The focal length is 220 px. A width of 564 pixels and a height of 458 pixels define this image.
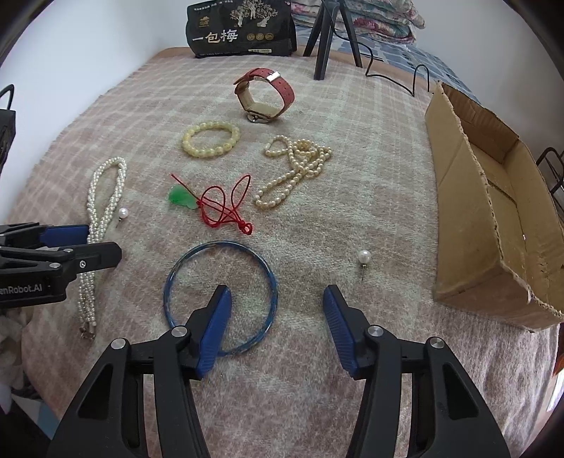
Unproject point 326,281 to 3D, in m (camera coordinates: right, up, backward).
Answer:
(0.028, -0.027, -0.120)

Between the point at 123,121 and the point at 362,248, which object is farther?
the point at 123,121

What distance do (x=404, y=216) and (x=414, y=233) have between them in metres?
0.01

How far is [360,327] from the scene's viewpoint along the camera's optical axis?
0.08 meters

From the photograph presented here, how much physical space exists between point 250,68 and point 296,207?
0.933 feet

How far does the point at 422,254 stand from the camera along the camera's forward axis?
12.5 cm

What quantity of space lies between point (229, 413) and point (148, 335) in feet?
0.22

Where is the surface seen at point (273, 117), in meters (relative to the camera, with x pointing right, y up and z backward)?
(-0.004, 0.113, -0.189)

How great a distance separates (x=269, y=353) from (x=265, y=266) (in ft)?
0.16

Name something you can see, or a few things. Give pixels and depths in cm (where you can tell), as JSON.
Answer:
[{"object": "tangled red cord", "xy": [226, 208]}, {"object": "open cardboard box", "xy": [468, 226]}, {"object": "black tripod", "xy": [328, 38]}, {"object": "pink-and-cream plaid blanket", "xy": [351, 148], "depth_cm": 17.2}, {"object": "green pendant", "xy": [181, 198], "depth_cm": 14.7}, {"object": "blue bangle", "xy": [273, 282]}]

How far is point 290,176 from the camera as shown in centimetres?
15.5

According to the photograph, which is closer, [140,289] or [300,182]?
[140,289]

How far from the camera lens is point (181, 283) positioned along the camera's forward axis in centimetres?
12.0

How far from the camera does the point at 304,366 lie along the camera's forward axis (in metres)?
0.10

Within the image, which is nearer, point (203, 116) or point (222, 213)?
point (222, 213)

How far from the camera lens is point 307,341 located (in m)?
0.10

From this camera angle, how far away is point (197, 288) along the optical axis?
0.390ft

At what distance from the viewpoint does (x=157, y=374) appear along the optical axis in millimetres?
51
